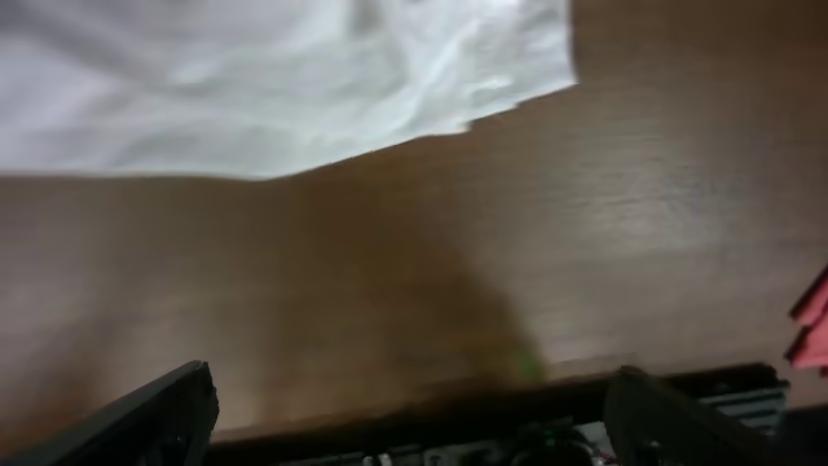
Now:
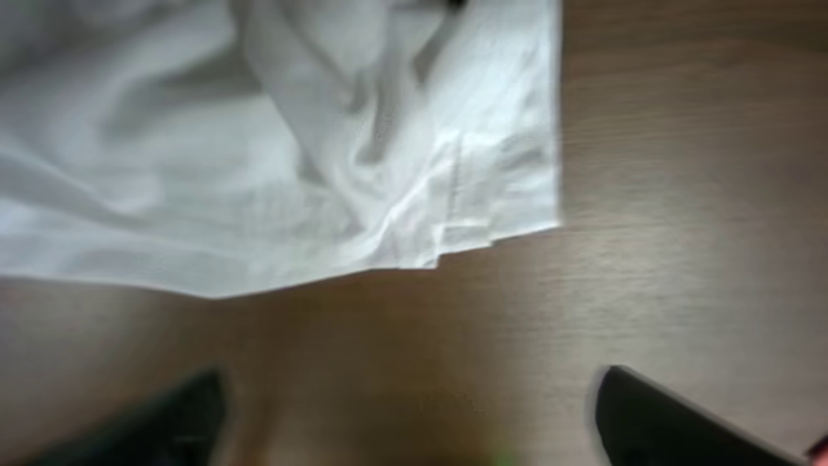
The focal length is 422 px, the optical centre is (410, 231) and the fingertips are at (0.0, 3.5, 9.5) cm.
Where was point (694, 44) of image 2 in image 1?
out of view
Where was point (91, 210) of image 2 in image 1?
[156, 83]
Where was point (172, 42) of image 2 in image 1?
out of view
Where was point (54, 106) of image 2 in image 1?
out of view
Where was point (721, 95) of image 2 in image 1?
out of view
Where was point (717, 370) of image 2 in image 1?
[713, 233]
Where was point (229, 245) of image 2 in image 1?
[281, 116]
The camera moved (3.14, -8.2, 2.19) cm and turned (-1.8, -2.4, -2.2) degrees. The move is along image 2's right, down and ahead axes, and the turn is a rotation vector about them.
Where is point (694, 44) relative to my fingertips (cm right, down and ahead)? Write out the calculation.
Match in image 1: out of view, so can't triangulate
Depth ≈ 16.7 cm
Right of the camera ≈ 11.4 cm
Down from the camera ≈ -7.5 cm
Offset = (right, down, depth) - fingertips = (11.4, -7.5, 16.7) - (0.0, 3.5, 9.5) = (11.4, -11.0, 7.2) cm
If I closed now, would that point be between the fingertips? no
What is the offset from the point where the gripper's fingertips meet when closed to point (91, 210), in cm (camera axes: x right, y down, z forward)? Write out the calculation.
Match in image 1: (156, 83)
Lens distortion: small
Without the rotation = (156, 83) rotated by (1.8, 2.4, 2.2) degrees = (183, 62)
Shift in y = 62 - 210 = -148 px
Pixels from centre = 62 - 231 = -169 px
Depth = (focal length * move down - pixels from centre * move ahead) / shift = (422 * (-8.2) - (-169) * 2.19) / (-148) = (-3460.4 - (-370.11)) / (-148) = -3090.29 / (-148) = 20.9 cm
Right of the camera ≈ -16.0 cm
Down from the camera ≈ -1.1 cm
Offset = (right, down, depth) - fingertips = (-16.0, -1.1, 20.9) - (0.0, 3.5, 9.5) = (-16.0, -4.6, 11.4) cm
If I closed now, would that point be between the fingertips? no
